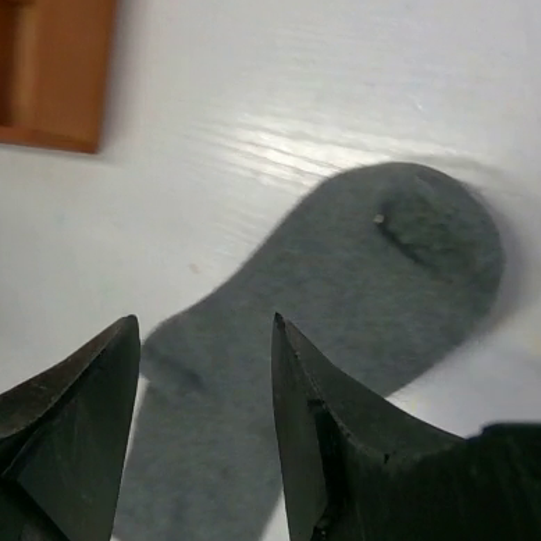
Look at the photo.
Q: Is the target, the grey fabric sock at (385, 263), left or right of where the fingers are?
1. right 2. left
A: 1
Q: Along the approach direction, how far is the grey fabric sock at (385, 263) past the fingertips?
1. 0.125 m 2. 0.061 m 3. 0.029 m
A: 2
